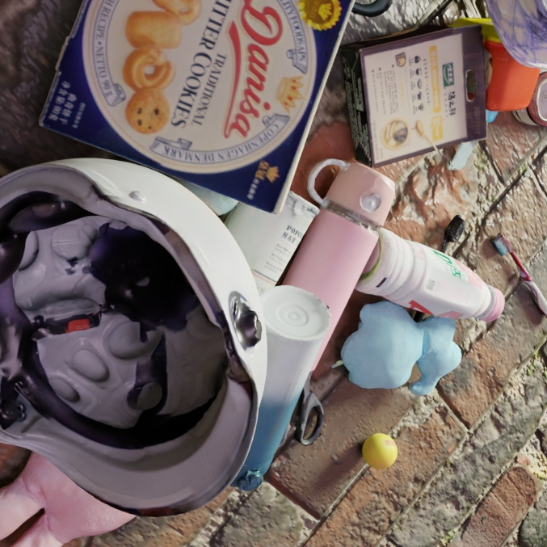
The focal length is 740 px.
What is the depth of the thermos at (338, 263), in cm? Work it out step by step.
Edge pixels: (388, 177), (311, 369)
Real size across the view ~ 19.7 cm
Size in pixels = sqrt((388 - 311)**2 + (369 - 177)**2) = 207 px
Distance from the camera = focal length * real size / size in pixels = 740 * 19.7 / 207 = 70.4 cm
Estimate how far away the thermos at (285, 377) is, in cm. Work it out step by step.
Edge pixels: (284, 284), (254, 489)
Real size across the view ~ 18.6 cm
Size in pixels = sqrt((284 - 254)**2 + (489 - 284)**2) = 207 px
Distance from the camera = focal length * real size / size in pixels = 740 * 18.6 / 207 = 66.5 cm
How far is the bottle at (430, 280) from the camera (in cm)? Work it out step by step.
Edge pixels: (369, 259), (501, 313)
Real size across the view ~ 15.1 cm
Size in pixels = sqrt((501 - 369)**2 + (313 - 259)**2) = 143 px
Distance from the camera = focal length * real size / size in pixels = 740 * 15.1 / 143 = 78.1 cm
